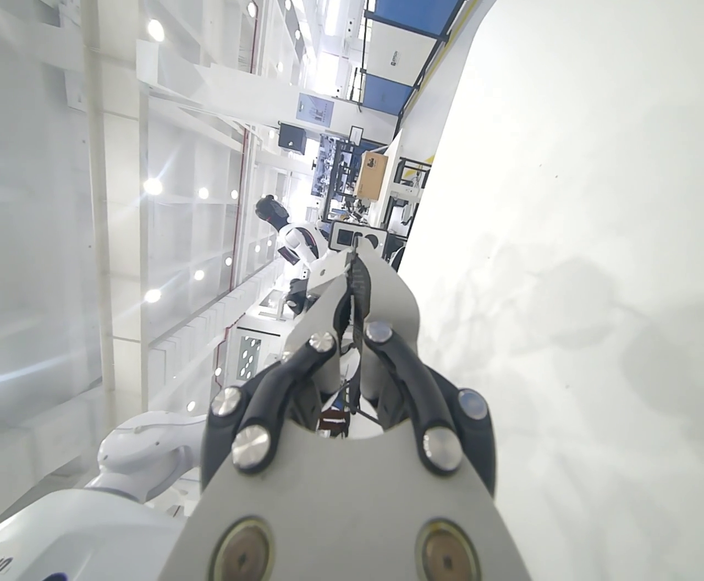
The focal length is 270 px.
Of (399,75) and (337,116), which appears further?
(337,116)

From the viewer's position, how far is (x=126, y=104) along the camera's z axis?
2498 millimetres

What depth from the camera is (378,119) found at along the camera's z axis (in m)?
4.323

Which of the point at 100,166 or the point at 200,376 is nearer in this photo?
the point at 100,166

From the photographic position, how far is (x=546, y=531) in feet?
0.493

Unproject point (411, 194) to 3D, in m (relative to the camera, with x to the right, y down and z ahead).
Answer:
(0.342, -0.533, 1.547)

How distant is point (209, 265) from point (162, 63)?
3.127 m

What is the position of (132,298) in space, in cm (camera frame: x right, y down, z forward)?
(-283.1, 22.3, 307.1)

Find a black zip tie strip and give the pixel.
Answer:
(359, 330)

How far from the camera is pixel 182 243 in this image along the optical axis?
4.014m

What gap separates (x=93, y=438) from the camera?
3307 millimetres

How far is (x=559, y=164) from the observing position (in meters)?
0.202

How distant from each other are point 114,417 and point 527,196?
519.1cm

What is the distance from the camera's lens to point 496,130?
0.308m

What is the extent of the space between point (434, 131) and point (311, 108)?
2601 mm

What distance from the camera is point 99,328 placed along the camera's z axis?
2999mm

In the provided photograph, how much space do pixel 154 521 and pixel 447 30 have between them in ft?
12.774

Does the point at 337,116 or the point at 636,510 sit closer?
the point at 636,510
